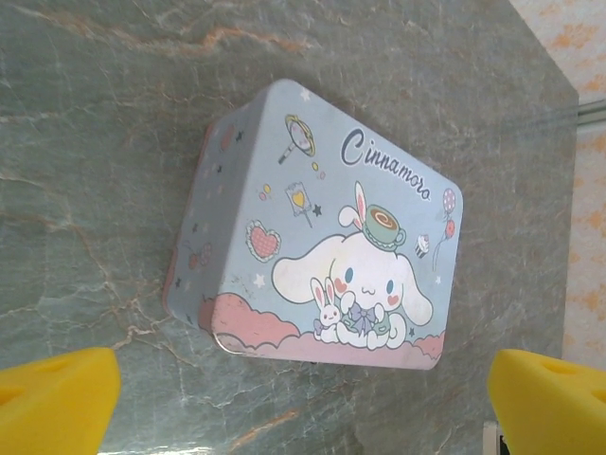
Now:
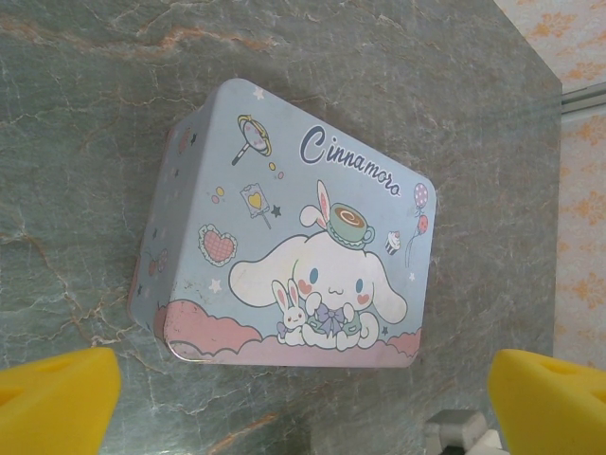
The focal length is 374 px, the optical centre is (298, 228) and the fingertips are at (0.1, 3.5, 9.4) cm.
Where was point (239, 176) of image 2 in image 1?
[284, 175]
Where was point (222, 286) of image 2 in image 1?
[265, 282]
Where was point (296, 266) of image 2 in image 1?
[333, 265]
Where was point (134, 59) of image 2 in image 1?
[178, 56]
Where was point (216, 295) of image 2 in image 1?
[260, 290]
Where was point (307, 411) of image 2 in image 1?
[326, 409]
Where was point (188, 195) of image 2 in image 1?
[237, 191]
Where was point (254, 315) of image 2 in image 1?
[293, 311]
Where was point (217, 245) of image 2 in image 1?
[262, 241]
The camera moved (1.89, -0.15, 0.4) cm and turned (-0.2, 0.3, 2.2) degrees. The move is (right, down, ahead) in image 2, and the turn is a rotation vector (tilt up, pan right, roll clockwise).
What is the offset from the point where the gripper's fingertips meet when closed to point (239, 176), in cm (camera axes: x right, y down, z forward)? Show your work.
In image 1: (284, 175)
Lens distortion: small
Corrected for the turn = (284, 175) rotated by (0.2, -0.3, -2.2) degrees = (280, 174)
Shift in x = 280 − 239 = 41 px
Pixels from centre = 280 − 298 = -18 px
Depth = (focal length × move right − pixels from centre × move ahead) ÷ shift = (374 × 1.89 − (-18) × 0.4) ÷ 41 = (706.86 − (-7.2)) ÷ 41 = 714.06 ÷ 41 = 17.4 cm
Right of the camera = (x − centre x) × depth ÷ focal length = (239 − 298) × 17.4 ÷ 374 = -2.7 cm
Down from the camera = (y − centre y) × depth ÷ focal length = (176 − 228) × 17.4 ÷ 374 = -2.4 cm
From the fingertips = (right, down, depth) − fingertips = (-2.7, -2.4, 17.4) − (0.1, 3.5, 9.4) = (-2.8, -5.9, 8.0) cm
Between the fingers? no
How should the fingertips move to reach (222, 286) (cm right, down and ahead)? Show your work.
In image 1: (265, 282)
Lens distortion: small
Corrected for the turn = (265, 282) rotated by (0.2, -0.3, -2.2) degrees = (265, 282)
Shift in x = 265 − 222 = 43 px
Pixels from centre = 265 − 298 = -33 px
Depth = (focal length × move right − pixels from centre × move ahead) ÷ shift = (374 × 1.89 − (-33) × 0.4) ÷ 43 = (706.86 − (-13.2)) ÷ 43 = 720.06 ÷ 43 = 16.7 cm
Right of the camera = (x − centre x) × depth ÷ focal length = (222 − 298) × 16.7 ÷ 374 = -3.4 cm
Down from the camera = (y − centre y) × depth ÷ focal length = (286 − 228) × 16.7 ÷ 374 = 2.6 cm
From the fingertips = (right, down, depth) − fingertips = (-3.4, 2.6, 16.7) − (0.1, 3.5, 9.4) = (-3.5, -0.9, 7.3) cm
Between the fingers? no
